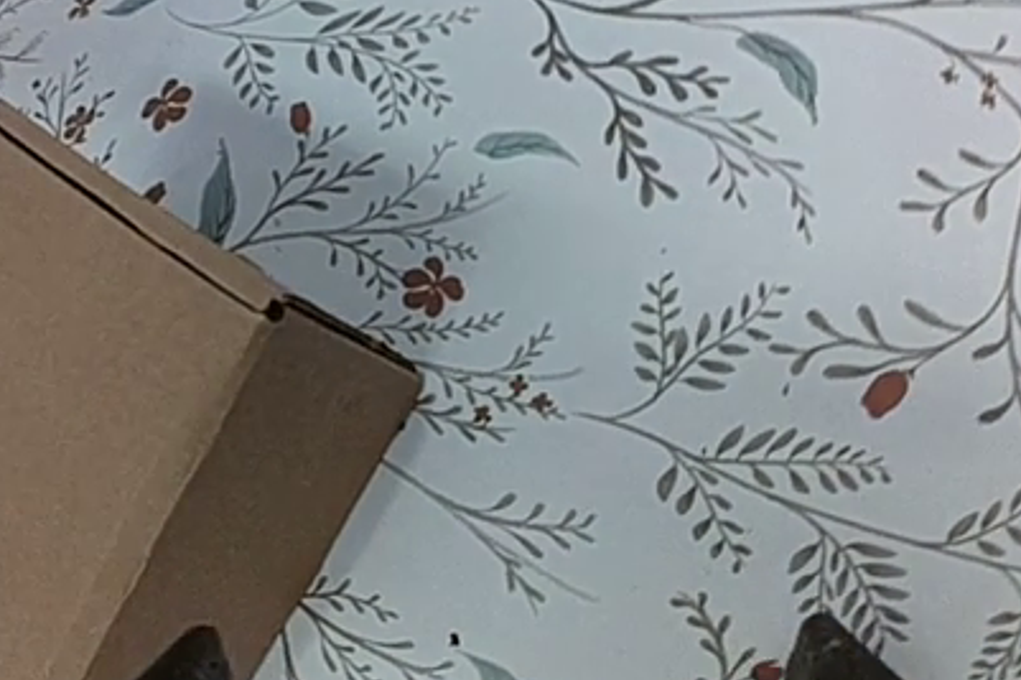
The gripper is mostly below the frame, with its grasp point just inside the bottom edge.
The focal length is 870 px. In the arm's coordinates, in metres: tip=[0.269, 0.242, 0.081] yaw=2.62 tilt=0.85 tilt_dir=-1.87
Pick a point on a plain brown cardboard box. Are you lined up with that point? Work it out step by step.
Plain brown cardboard box: pixel (100, 444)
Where the gripper would land if lowered straight down: (599, 623)
Gap right in the picture ≈ -0.075 m
Gap up in the picture ≈ 0.031 m
Picture right, in the arm's axes = (cos(yaw), sin(yaw)) = (cos(2.62), sin(2.62)) = (-0.867, 0.498)
Picture up, in the arm's axes = (-sin(yaw), cos(yaw)) = (-0.498, -0.867)
Move = gap right × picture right + gap up × picture up = -0.075 × (-0.867, 0.498) + 0.031 × (-0.498, -0.867) = (0.050, -0.064) m
Goal = tip + move = (0.269, 0.242) + (0.050, -0.064) = (0.319, 0.178) m
Length of the move = √(0.050² + (-0.064)²) = 0.081 m
Lined up (within 0.02 m)? 0.081 ≥ 0.02, so no
